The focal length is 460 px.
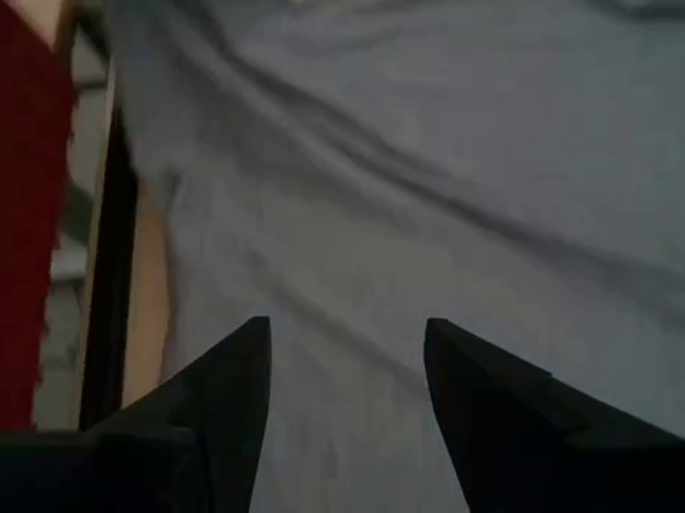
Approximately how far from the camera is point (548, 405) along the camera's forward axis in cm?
6.7

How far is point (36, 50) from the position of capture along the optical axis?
0.33m

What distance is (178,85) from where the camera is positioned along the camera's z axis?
0.42 meters

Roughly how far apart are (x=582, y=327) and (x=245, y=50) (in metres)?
0.36

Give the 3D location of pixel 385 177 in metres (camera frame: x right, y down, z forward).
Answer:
(0.032, -0.060, 0.358)

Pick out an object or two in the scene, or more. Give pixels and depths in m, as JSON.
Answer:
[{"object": "grey cloth", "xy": [496, 186], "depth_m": 0.346}]

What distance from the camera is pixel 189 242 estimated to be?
1.170 feet

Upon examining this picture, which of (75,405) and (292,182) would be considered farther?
(292,182)

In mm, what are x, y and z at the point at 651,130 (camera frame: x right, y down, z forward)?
(224, -92, 349)

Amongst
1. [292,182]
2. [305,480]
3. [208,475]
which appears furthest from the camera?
[292,182]

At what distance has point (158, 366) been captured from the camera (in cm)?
32.3

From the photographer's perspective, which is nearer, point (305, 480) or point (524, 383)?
point (524, 383)

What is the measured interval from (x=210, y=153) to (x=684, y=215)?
351 millimetres

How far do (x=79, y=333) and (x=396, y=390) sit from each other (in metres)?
0.22

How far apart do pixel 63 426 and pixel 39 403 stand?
2.2 cm

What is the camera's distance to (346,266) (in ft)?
1.10

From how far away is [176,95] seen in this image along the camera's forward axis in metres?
0.41

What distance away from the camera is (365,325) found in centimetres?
31.9
